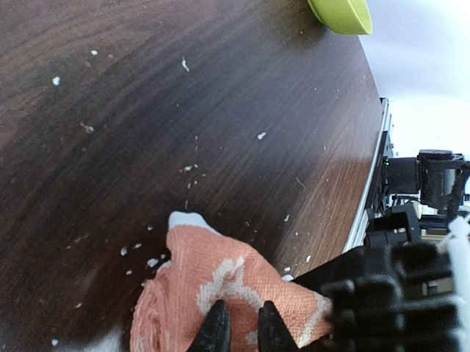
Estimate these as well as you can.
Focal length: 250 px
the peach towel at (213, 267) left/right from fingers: 1 cm to the left
